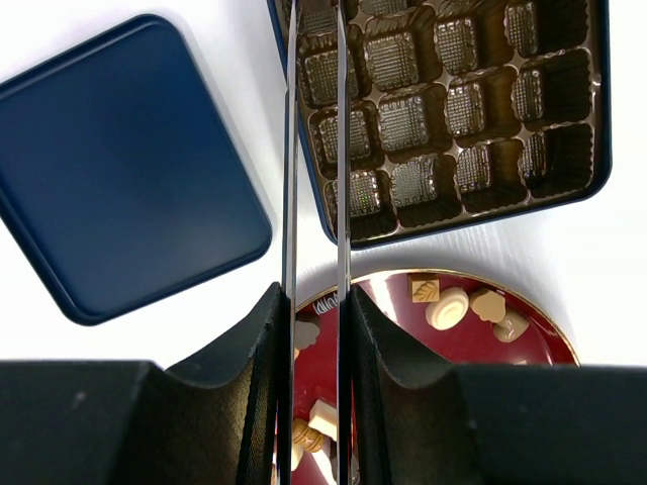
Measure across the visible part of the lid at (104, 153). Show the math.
Physical span ≈ 19.1 cm
Endpoints: (58, 56), (170, 293)
Span in pixels = sqrt((170 - 58)^2 + (293 - 56)^2) = 262 px
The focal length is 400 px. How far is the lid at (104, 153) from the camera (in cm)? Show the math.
Distance = focal length * physical span / span in pixels = 400 * 19.1 / 262 = 29.2 cm
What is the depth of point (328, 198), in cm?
25.3
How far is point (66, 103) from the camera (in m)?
0.287
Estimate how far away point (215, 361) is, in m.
0.079
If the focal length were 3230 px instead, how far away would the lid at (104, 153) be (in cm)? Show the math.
Distance = focal length * physical span / span in pixels = 3230 * 19.1 / 262 = 235.5 cm
